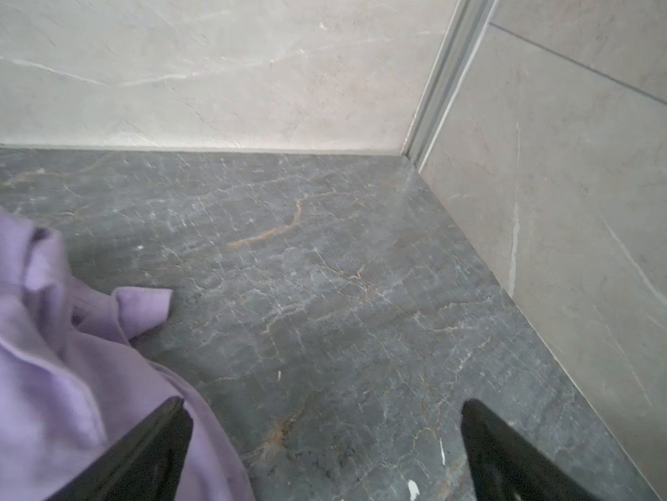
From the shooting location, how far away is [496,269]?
388 mm

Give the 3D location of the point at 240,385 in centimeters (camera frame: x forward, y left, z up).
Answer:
(20.3, 6.8, -9.2)

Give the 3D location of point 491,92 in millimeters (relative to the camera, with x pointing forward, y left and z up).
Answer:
(390, -217, 203)

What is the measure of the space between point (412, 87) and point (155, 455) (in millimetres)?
490

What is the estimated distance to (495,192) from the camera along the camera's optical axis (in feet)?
1.278

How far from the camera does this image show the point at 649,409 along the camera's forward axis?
0.264 m

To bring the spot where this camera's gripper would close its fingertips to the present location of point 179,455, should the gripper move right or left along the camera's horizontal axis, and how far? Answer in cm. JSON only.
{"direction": "left", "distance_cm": 4.2}

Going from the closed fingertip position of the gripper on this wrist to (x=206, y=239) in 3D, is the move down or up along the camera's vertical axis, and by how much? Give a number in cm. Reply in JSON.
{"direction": "up", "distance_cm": 6.0}

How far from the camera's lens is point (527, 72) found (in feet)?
1.137

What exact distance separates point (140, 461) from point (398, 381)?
0.198 metres

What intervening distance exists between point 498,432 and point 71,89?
0.477m

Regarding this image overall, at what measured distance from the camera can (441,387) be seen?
9.16 inches

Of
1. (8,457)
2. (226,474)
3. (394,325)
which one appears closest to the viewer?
(8,457)

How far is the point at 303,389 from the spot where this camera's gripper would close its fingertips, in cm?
12.6

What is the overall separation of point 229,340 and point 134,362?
63 mm

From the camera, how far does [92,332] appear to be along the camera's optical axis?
0.643 ft

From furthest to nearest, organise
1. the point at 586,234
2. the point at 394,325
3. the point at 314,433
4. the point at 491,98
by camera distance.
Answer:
1. the point at 491,98
2. the point at 586,234
3. the point at 394,325
4. the point at 314,433

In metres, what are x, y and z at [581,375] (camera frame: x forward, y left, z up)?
(0.307, -0.266, -0.125)

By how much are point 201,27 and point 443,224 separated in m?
0.363

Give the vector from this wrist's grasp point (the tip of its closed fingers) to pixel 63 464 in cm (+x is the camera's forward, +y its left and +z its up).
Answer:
(1.6, 10.6, -3.1)

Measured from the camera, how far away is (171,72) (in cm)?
33.3

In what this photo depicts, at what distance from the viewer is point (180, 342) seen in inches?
8.39

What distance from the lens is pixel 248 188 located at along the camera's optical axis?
1.118 ft

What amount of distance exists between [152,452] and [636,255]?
38.3 cm

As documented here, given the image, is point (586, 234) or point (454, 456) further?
point (586, 234)

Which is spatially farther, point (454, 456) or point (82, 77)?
point (82, 77)

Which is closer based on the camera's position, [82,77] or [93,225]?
[93,225]
